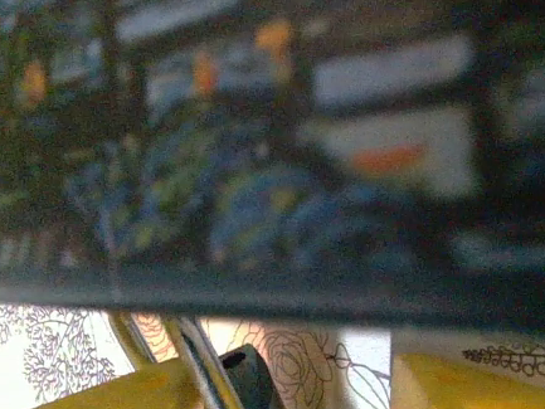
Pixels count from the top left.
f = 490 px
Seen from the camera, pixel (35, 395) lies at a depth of 16.7 cm.
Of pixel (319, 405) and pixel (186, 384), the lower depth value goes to pixel (186, 384).
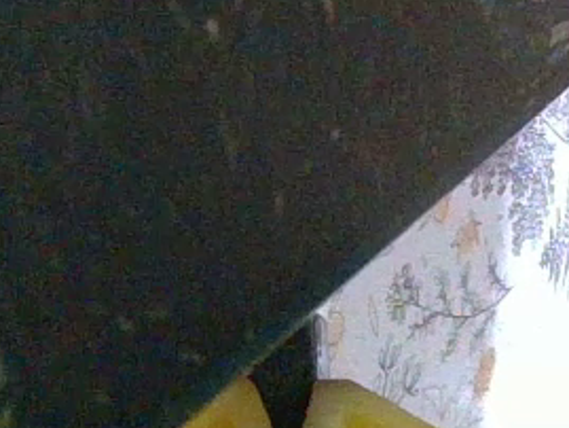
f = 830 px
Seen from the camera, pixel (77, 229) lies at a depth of 4.2 cm.
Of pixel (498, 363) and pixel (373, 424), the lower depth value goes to pixel (373, 424).
